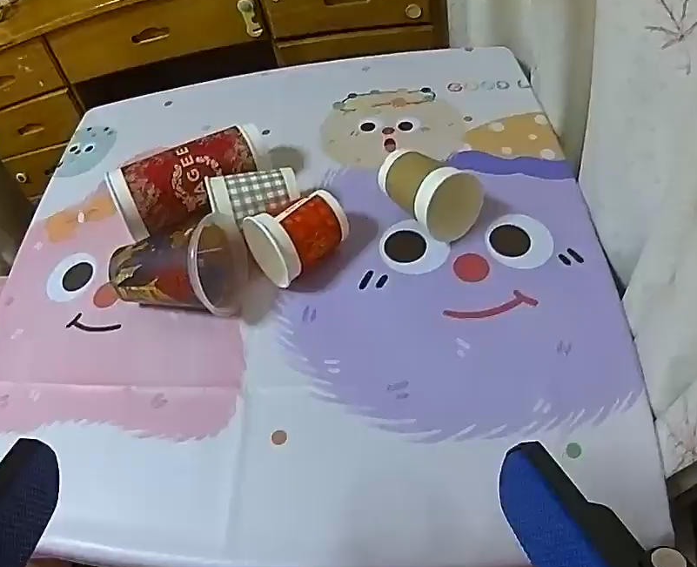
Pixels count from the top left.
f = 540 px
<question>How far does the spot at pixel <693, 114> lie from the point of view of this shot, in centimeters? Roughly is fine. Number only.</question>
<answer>31</answer>
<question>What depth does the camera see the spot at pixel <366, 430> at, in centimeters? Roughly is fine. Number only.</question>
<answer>44</answer>
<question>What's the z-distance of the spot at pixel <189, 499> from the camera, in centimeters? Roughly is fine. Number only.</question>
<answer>42</answer>
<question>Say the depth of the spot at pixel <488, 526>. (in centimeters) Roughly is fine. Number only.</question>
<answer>38</answer>
